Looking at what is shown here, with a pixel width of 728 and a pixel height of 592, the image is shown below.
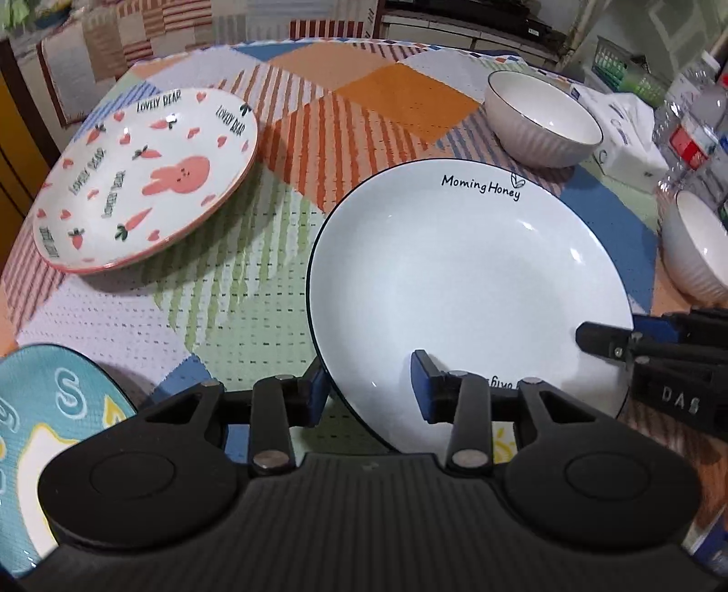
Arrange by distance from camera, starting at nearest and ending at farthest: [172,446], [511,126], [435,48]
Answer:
[172,446] → [511,126] → [435,48]

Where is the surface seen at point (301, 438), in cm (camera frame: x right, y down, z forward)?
(-3.3, 7.9, 15.5)

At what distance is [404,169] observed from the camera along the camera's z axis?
8.10 inches

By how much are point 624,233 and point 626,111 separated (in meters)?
0.177

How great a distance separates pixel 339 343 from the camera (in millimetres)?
154

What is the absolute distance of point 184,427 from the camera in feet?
0.220

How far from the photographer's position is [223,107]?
24.3 cm

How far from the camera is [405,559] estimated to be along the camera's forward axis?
0.036 m

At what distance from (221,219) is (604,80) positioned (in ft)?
1.778

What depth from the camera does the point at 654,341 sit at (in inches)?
4.84

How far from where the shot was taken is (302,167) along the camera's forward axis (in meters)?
0.249

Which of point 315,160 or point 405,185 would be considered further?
point 315,160

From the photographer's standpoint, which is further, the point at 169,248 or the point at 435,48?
the point at 435,48

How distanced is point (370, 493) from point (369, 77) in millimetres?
392

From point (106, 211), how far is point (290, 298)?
0.171 metres

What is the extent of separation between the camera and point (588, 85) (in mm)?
390

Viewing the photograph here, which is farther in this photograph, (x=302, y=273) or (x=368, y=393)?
(x=302, y=273)

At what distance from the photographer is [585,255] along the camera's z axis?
0.635 feet

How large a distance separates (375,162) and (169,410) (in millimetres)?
233

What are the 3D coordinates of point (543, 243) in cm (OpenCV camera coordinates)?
(11.8, -2.5, 20.6)

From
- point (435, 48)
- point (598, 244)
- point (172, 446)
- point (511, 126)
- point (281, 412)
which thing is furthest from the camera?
point (435, 48)

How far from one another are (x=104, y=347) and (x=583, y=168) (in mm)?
452

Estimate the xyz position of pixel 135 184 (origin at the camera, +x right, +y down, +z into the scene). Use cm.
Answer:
(-18.7, -7.7, 21.7)
